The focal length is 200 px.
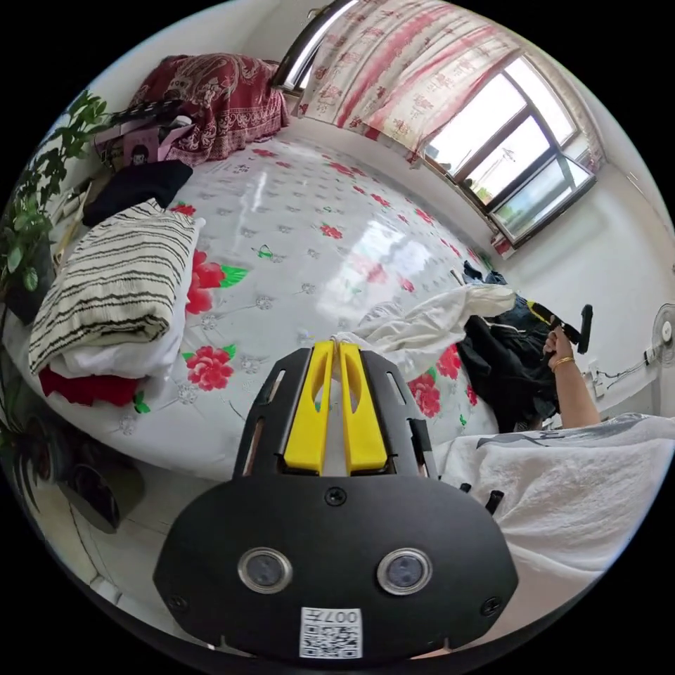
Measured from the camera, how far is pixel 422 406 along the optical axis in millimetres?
433

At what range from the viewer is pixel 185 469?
19.4 centimetres

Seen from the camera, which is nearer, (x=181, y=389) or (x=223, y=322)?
(x=181, y=389)

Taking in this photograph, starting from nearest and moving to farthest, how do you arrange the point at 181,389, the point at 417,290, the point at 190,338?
1. the point at 181,389
2. the point at 190,338
3. the point at 417,290

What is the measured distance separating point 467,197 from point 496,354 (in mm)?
1752

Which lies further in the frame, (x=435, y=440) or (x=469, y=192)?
(x=469, y=192)

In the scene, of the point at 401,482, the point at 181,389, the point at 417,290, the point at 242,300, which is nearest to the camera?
the point at 401,482

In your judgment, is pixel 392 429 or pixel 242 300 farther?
pixel 242 300

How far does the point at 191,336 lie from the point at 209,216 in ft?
1.148

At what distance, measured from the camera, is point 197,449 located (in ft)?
0.681

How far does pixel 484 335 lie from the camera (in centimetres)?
62.5

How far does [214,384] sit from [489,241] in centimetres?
264.0

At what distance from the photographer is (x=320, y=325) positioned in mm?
399

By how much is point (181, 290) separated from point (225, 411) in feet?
0.587

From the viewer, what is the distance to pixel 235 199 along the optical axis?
45.2 centimetres

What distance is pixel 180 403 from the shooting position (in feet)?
0.720

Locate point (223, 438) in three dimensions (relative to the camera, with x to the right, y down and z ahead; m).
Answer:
(-0.163, 0.133, 0.230)

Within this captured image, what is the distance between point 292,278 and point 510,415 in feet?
2.862

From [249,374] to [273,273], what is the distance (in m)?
0.225

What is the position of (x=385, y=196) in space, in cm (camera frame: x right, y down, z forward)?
(30.1, -95.4, 105.5)

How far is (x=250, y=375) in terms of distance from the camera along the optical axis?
0.294m

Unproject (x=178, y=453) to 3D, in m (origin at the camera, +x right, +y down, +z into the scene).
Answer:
(-0.223, 0.152, 0.192)

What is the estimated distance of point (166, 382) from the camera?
22.1 centimetres
